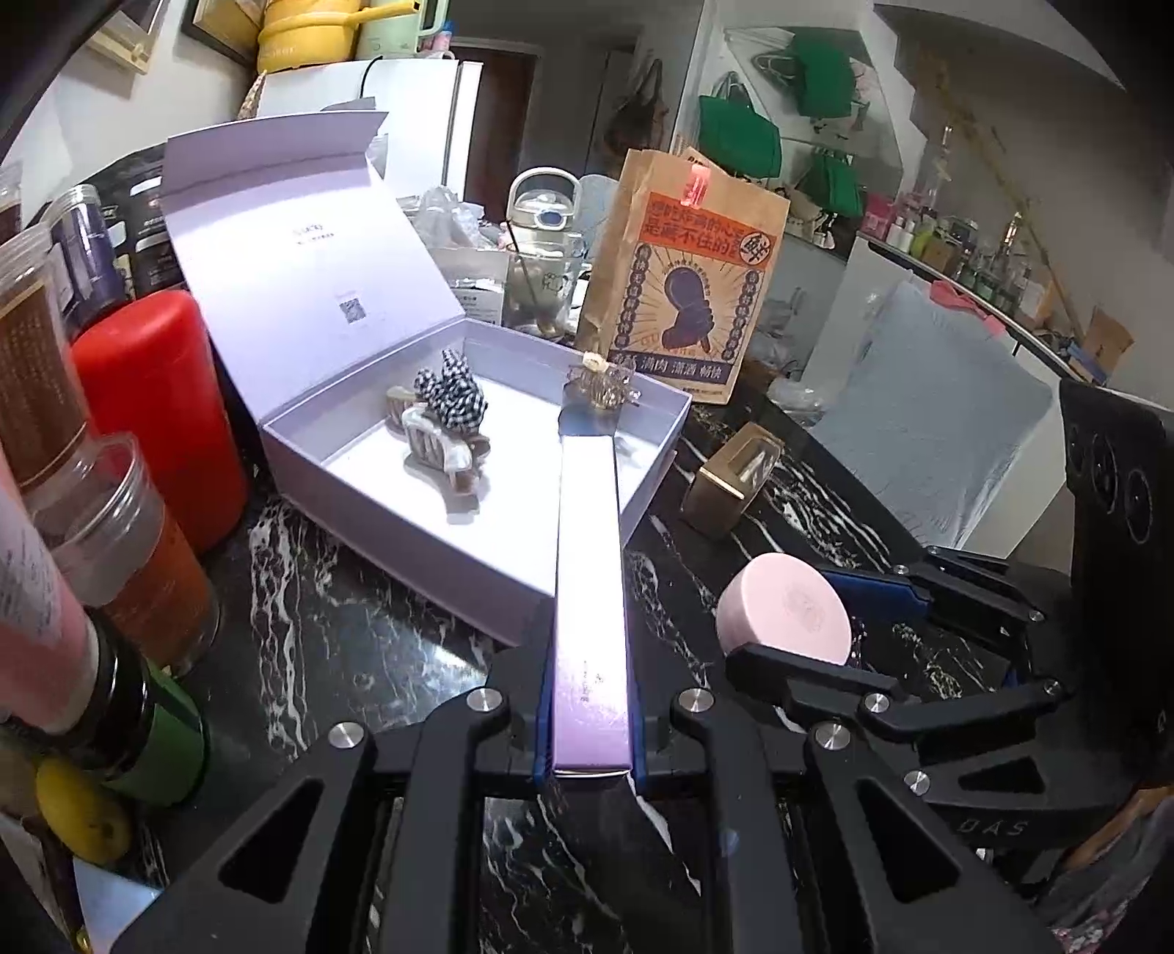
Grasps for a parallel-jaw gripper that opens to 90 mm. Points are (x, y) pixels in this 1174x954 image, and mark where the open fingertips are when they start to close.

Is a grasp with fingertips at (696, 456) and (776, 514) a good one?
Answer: Yes

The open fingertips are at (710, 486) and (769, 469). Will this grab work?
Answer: No

